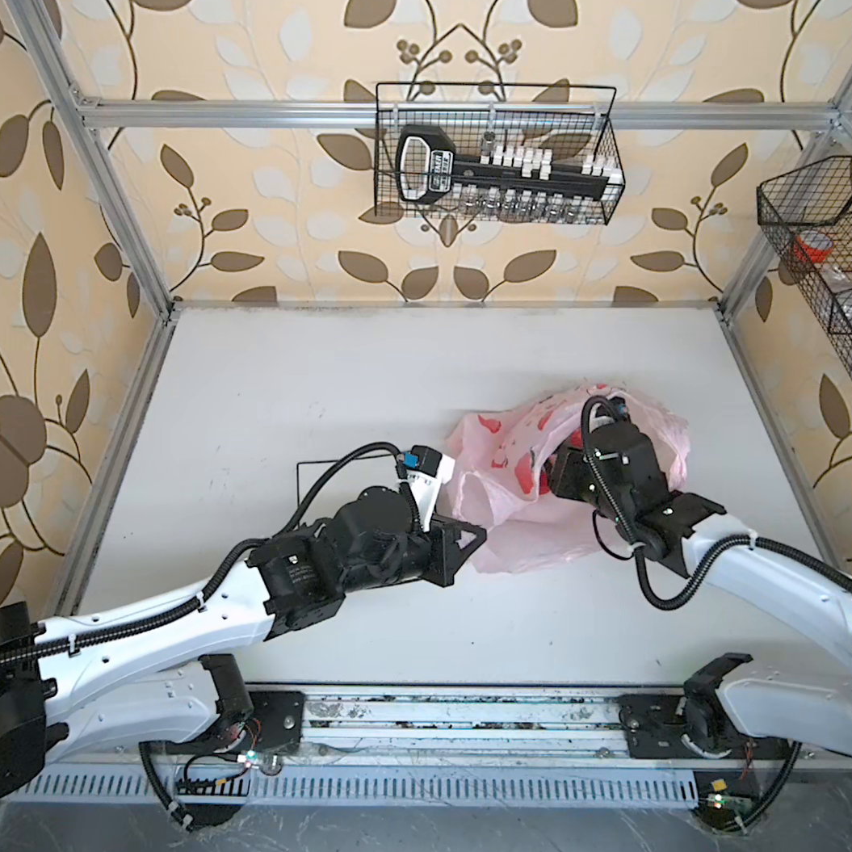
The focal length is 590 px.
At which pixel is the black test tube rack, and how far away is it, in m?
(503, 180), 0.866 m
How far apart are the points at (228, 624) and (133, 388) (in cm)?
78.0
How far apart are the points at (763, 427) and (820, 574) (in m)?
0.614
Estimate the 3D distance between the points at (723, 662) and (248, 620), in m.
0.539
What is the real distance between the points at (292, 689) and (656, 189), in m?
0.989
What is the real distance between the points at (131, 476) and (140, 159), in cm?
54.2
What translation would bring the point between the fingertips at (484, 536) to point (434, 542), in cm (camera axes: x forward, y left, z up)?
-8.4, 6.4, 1.8
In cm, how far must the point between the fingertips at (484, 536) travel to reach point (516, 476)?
13.4
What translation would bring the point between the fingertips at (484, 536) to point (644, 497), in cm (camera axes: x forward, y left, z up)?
-6.2, -17.2, 6.1
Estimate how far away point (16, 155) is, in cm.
83.9
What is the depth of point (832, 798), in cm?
70.4
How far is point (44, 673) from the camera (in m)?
0.426
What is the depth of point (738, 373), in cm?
112.4
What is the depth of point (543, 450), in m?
0.788
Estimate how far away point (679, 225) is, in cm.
111.7
